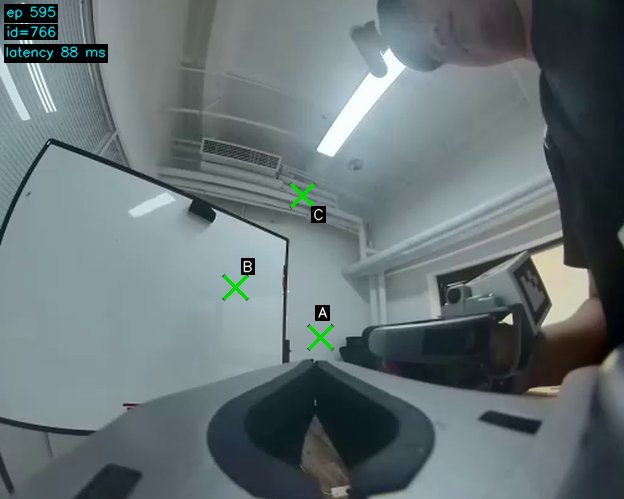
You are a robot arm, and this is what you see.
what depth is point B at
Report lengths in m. 0.79 meters
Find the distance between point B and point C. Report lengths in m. 1.89 meters
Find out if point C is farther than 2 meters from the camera yep
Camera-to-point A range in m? 2.29 meters
